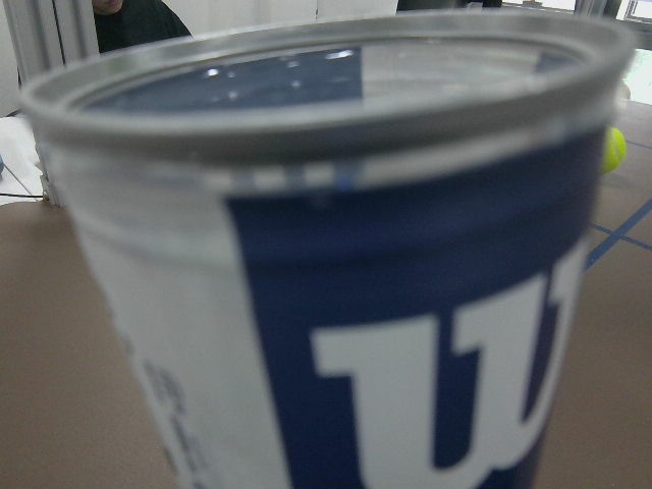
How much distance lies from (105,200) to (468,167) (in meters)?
0.097

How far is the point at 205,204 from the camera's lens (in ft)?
0.350

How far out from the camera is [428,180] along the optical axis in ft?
0.378

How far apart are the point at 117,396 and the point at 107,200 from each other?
191 mm

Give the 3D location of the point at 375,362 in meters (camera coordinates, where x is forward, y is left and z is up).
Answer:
(0.117, -0.012, -0.029)

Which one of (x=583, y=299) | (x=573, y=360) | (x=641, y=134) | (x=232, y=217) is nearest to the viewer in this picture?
(x=232, y=217)

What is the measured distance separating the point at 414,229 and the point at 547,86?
10.7 cm

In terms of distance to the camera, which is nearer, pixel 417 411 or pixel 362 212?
pixel 362 212

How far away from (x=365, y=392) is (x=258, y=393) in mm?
58

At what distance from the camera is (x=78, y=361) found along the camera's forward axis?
0.297 meters

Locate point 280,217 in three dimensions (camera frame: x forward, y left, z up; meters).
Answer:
(0.104, 0.010, 0.006)

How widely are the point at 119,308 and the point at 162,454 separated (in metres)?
0.140

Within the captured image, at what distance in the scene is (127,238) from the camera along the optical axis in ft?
0.404

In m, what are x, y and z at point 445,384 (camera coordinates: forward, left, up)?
(0.135, -0.034, -0.040)

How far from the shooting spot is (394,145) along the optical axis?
0.381 ft

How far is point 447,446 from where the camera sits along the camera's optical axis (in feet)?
0.466

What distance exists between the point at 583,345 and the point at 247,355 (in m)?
0.288

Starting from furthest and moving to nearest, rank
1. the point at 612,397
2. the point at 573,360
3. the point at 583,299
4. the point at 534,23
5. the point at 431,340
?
1. the point at 583,299
2. the point at 573,360
3. the point at 612,397
4. the point at 534,23
5. the point at 431,340

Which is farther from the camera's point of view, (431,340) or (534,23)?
(534,23)

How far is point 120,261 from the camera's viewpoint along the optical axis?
0.427ft

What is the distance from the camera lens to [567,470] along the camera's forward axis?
0.841 feet

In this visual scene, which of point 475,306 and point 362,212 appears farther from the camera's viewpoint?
point 475,306

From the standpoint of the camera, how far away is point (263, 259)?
0.105 meters
